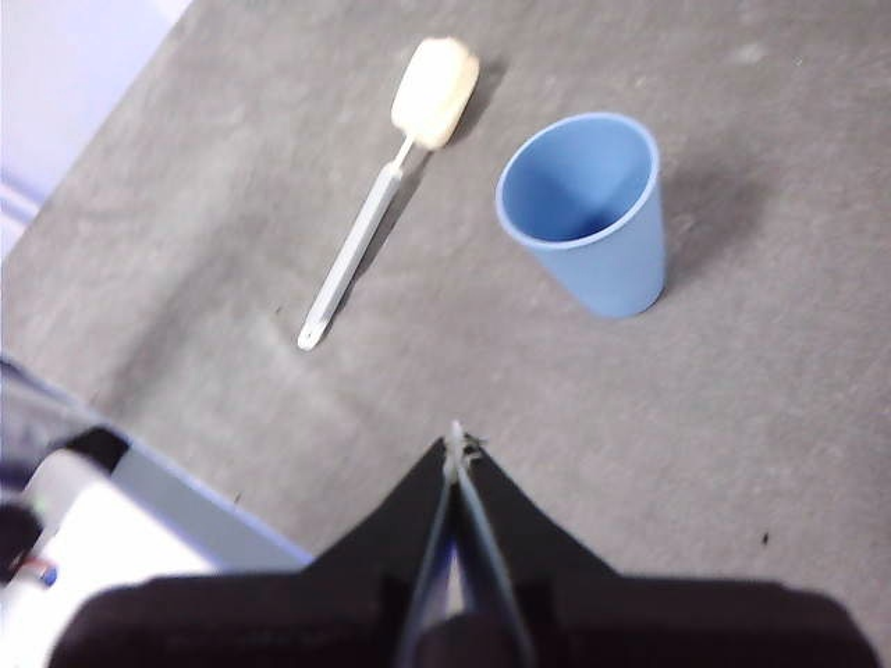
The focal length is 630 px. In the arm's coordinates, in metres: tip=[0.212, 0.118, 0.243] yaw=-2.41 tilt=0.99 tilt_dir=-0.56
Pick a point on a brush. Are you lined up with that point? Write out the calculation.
Brush: at (383, 195)
Where the gripper would land if lowered vertically: (634, 615)
Error right in the picture ~ -0.149 m
Error up in the picture ~ 0.314 m
Picture right, in the arm's axes = (cos(yaw), sin(yaw)) = (cos(-2.41), sin(-2.41)) = (-0.744, -0.668)
Picture up, in the arm's axes = (-sin(yaw), cos(yaw)) = (0.668, -0.744)
Move = error right * picture right + error up * picture up = -0.149 * (-0.744, -0.668) + 0.314 * (0.668, -0.744) = (0.321, -0.134) m
Target = tip + move = (0.212, 0.118) + (0.321, -0.134) = (0.533, -0.016) m
Length of the move = sqrt(0.321**2 + (-0.134)**2) = 0.348 m
Lined up (within 0.02 m)? 0.348 >= 0.02, so no
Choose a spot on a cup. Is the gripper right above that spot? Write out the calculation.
Cup: at (588, 210)
Where the gripper would land if lowered vertically: (634, 615)
Error right in the picture ~ 0.013 m (measured in the arm's xy plane; from this camera angle, the point appears left of the landing spot)
Error up in the picture ~ 0.220 m
Picture right, in the arm's axes = (cos(yaw), sin(yaw)) = (cos(-2.41), sin(-2.41)) = (-0.744, -0.668)
Picture up, in the arm's axes = (-sin(yaw), cos(yaw)) = (0.668, -0.744)
Move = error right * picture right + error up * picture up = 0.013 * (-0.744, -0.668) + 0.220 * (0.668, -0.744) = (0.137, -0.172) m
Target = tip + move = (0.212, 0.118) + (0.137, -0.172) = (0.349, -0.054) m
Length of the move = sqrt(0.137**2 + (-0.172)**2) = 0.220 m
Lined up (within 0.02 m)? 0.220 >= 0.02, so no
